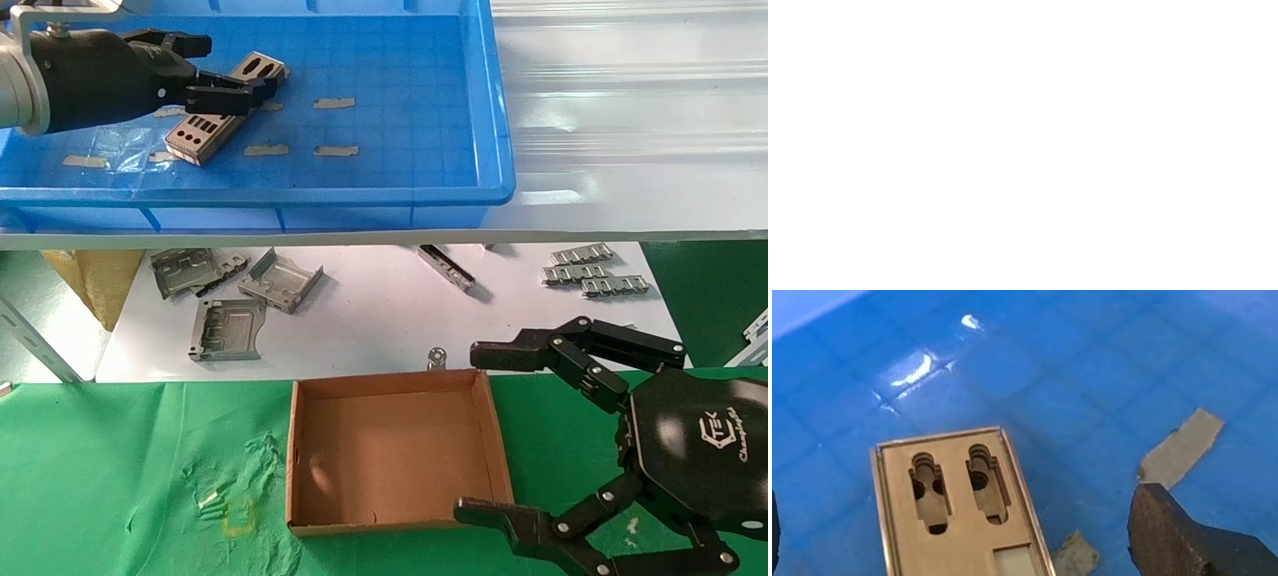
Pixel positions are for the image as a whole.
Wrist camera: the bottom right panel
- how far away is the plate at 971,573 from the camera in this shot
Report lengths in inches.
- roughly 6.1 in
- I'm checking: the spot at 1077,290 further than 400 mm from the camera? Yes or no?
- no
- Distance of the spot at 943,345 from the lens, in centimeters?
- roughly 23.8 cm
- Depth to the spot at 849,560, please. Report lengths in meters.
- roughly 0.171 m
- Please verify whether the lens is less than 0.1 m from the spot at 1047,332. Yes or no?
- no
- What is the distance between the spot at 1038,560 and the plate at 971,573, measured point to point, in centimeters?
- roughly 2.0 cm
